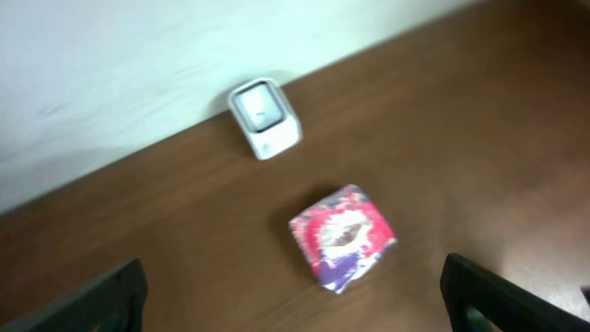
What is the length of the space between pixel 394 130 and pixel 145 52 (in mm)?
463

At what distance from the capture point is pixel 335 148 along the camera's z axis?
23.36 inches

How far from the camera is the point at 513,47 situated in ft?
2.249

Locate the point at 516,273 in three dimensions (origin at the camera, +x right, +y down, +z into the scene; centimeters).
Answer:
(36.9, 17.8, 49.4)

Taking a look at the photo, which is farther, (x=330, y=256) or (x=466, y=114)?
(x=466, y=114)

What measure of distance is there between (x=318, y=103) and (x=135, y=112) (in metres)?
0.349

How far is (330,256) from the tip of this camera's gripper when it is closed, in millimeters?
378

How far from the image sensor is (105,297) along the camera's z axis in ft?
0.245

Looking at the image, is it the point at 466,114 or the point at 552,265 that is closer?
the point at 552,265

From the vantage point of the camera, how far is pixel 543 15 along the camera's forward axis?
0.724m

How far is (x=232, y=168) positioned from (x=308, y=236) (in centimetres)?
20.9

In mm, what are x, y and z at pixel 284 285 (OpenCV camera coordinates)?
(-19, 197, 496)

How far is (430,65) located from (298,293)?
0.560 metres

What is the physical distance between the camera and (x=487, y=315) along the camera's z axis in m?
0.073

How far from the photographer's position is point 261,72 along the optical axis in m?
0.588

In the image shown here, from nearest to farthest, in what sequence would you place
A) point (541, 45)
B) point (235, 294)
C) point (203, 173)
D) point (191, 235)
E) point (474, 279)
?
point (474, 279) < point (235, 294) < point (191, 235) < point (203, 173) < point (541, 45)

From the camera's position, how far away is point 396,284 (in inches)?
19.39

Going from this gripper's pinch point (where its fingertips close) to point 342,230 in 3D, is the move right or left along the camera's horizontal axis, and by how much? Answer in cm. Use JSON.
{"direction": "right", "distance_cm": 7.4}

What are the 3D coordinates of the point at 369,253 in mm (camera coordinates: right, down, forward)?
(112, 132, 456)

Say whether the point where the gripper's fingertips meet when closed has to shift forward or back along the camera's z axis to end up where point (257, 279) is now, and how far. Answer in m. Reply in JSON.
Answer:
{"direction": "forward", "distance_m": 0.405}

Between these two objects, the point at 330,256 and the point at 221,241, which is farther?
the point at 221,241

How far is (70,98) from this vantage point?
440mm

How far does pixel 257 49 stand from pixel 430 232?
17.63 inches

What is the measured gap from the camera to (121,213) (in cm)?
55.1

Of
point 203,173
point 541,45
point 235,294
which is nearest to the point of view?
point 235,294

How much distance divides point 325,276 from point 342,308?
74 millimetres

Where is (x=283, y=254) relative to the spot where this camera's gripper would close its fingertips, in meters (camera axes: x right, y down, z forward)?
(-0.020, 0.118, 0.420)
